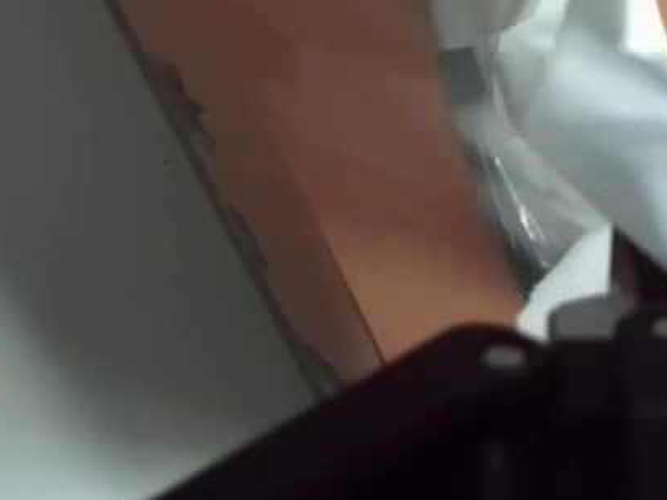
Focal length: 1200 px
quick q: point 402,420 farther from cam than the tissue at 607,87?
no
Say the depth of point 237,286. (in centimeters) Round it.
40 centimeters
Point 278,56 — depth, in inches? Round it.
10 inches
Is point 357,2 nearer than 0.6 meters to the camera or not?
yes
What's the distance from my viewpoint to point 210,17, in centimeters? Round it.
25 centimeters
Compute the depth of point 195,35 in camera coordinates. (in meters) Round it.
0.27 meters
